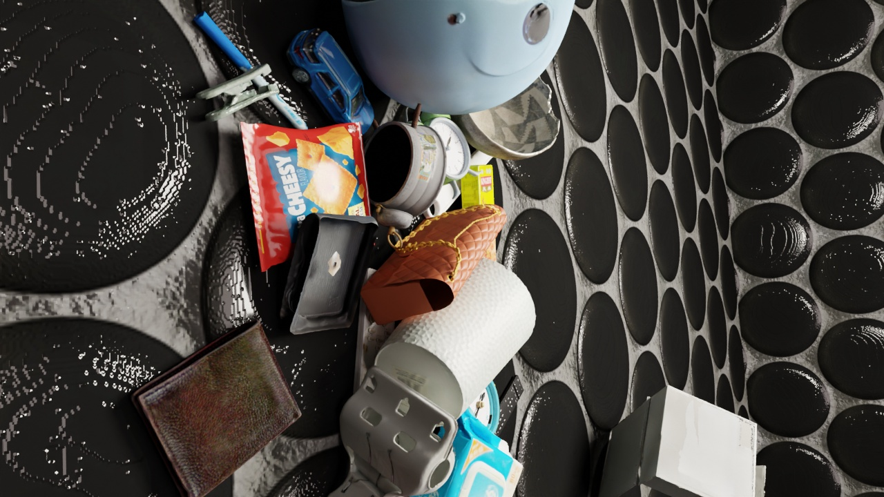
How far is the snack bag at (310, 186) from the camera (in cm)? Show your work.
Endpoints: (264, 124), (264, 272)
Actual size ≈ 14.3 cm
Size in pixels = 272 - 124 = 148 px
Focal length ≈ 630 px
Depth = focal length × actual size / size in pixels = 630 × 14.3 / 148 = 60.9 cm
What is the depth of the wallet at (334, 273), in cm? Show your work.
Endpoints: (336, 214), (310, 333)
Actual size ≈ 11.6 cm
Size in pixels = √((336 - 310)² + (333 - 214)²) = 122 px
Depth = focal length × actual size / size in pixels = 630 × 11.6 / 122 = 59.9 cm
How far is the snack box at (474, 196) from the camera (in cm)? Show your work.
Endpoints: (481, 164), (486, 257)
Actual size ≈ 12.5 cm
Size in pixels = √((486 - 481)² + (257 - 164)²) = 93 px
Depth = focal length × actual size / size in pixels = 630 × 12.5 / 93 = 84.7 cm
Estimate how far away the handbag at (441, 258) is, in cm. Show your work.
Endpoints: (375, 322), (502, 208)
Actual size ≈ 18.8 cm
Size in pixels = √((502 - 375)² + (322 - 208)²) = 171 px
Depth = focal length × actual size / size in pixels = 630 × 18.8 / 171 = 69.3 cm
